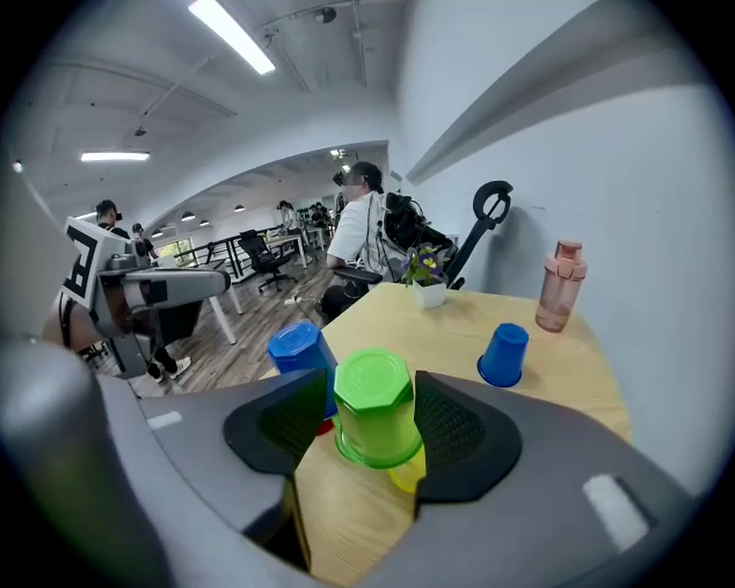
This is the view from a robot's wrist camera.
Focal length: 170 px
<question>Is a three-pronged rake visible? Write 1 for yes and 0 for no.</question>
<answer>0</answer>
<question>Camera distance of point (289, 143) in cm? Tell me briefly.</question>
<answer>The camera is 214.0 cm from point (289, 143).</answer>
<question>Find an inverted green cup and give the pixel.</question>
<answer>(373, 408)</answer>
